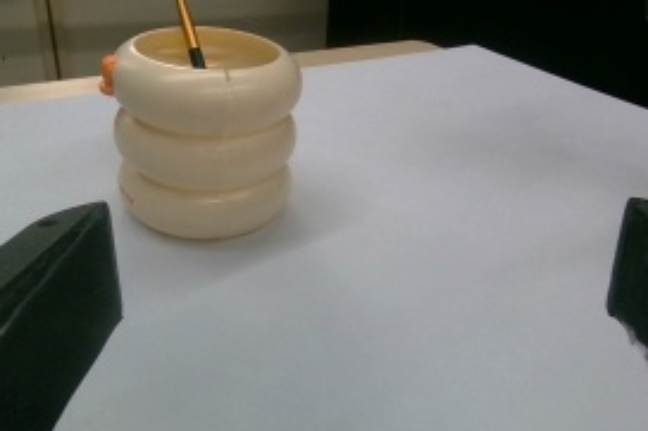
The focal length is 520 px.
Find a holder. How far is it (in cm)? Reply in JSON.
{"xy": [206, 134], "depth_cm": 25.5}
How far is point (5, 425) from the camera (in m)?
0.060
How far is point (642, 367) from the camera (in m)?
0.247
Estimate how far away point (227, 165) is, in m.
0.267
